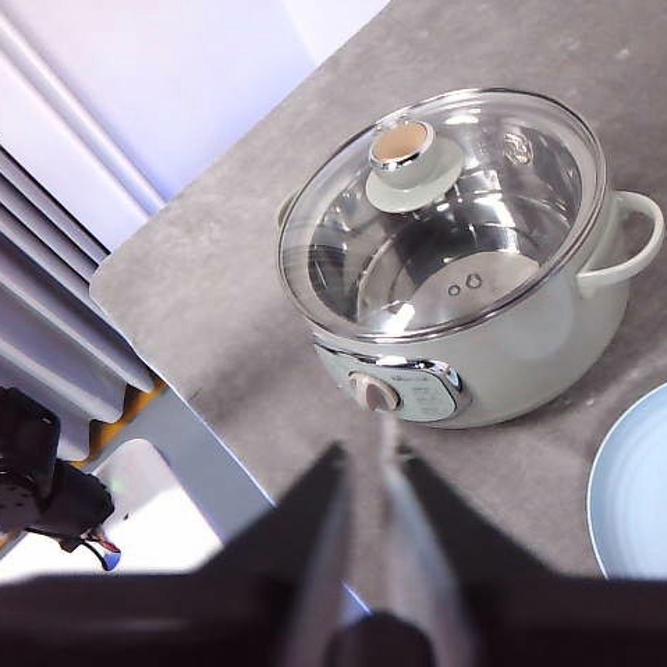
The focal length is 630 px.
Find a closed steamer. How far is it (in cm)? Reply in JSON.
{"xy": [542, 334], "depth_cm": 39.3}
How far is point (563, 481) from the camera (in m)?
0.434
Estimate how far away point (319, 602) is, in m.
0.073
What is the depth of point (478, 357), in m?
0.393
